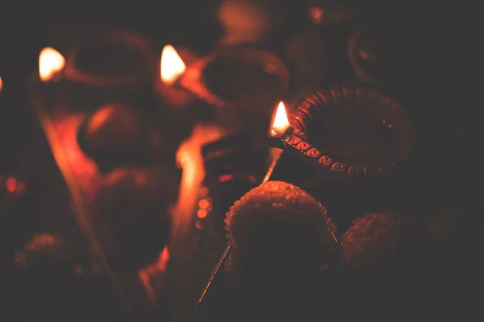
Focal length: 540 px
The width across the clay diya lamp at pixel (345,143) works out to 6.7 cm.
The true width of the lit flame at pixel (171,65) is 1.6 cm.
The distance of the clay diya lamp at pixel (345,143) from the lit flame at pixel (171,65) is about 12.5 cm.
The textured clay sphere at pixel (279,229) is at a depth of 24.9 cm.
